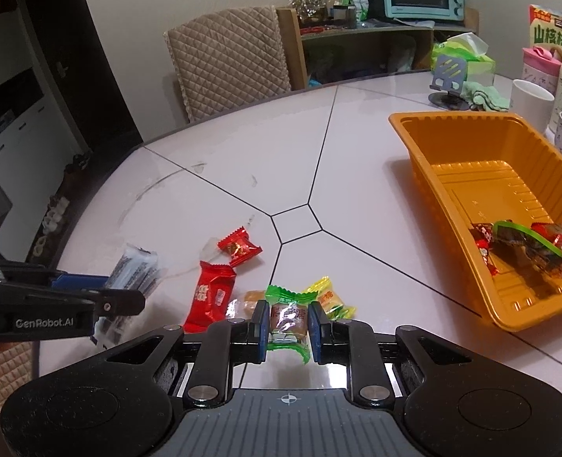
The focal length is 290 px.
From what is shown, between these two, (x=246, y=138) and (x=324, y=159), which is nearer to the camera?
(x=324, y=159)

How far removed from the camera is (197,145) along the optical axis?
496 mm

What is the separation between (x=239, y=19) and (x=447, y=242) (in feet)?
3.538

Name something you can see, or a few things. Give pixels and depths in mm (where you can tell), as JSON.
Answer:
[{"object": "snack bag", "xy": [560, 33]}, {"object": "tissue pack", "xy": [462, 51], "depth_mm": 463}, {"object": "orange tray", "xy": [426, 151]}, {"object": "green-wrapped candy", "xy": [288, 316], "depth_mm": 126}, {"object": "quilted chair", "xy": [230, 64], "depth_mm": 1000}]

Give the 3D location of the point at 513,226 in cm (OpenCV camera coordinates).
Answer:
(21.0, -0.3, 20.4)

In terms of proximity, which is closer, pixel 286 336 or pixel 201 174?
pixel 286 336

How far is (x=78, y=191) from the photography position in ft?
6.806

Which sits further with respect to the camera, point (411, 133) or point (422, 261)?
point (411, 133)

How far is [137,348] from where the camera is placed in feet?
0.249

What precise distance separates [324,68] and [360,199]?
120.8 cm

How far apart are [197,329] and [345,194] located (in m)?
0.218

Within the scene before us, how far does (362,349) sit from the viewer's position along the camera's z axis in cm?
7.5

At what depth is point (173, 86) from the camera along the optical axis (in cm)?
121.3

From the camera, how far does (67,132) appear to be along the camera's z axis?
7.603 feet

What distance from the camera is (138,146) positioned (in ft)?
1.873

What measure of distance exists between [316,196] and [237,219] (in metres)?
0.097

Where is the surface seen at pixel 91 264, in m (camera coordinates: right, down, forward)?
(-0.261, 0.048, 0.340)

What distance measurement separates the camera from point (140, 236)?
14.04 inches
